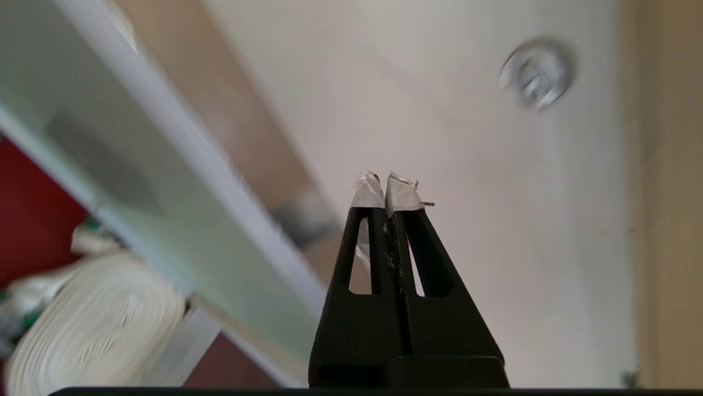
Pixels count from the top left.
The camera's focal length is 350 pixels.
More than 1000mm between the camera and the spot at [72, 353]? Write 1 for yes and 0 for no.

0

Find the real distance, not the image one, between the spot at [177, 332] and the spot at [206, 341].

65mm

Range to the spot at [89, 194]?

520mm

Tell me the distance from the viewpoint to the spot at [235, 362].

739mm

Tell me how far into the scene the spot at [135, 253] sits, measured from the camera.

620mm

